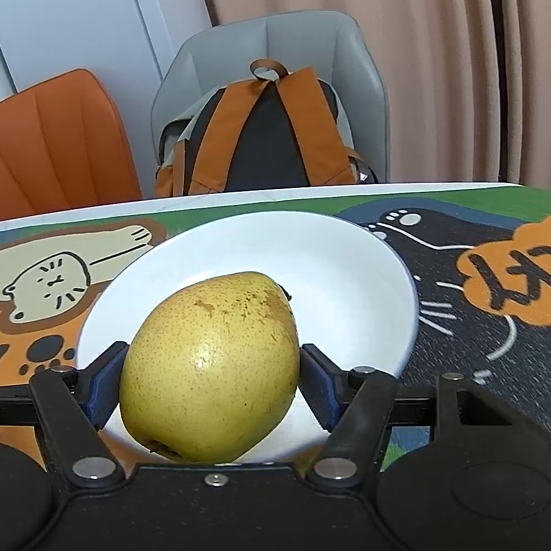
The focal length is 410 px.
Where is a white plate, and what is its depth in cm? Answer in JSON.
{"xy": [358, 284], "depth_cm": 25.1}
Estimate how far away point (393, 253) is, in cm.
23.8
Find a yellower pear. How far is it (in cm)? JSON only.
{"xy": [212, 364], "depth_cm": 10.9}
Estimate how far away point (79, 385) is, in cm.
10.3
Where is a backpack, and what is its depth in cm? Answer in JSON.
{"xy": [259, 141], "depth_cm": 65.1}
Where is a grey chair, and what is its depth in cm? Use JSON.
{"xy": [320, 47], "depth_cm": 66.5}
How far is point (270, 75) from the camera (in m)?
0.662
